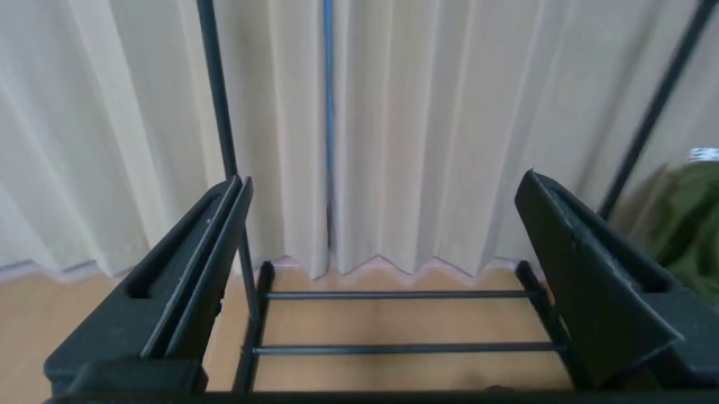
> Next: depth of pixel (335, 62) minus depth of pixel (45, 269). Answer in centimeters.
Approximately -30.5 cm.
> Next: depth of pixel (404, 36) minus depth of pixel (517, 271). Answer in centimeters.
Approximately -34.4 cm.
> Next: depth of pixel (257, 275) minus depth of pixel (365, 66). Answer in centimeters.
Approximately 26.9 cm.
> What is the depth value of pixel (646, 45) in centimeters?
Approximately 74.2 cm.
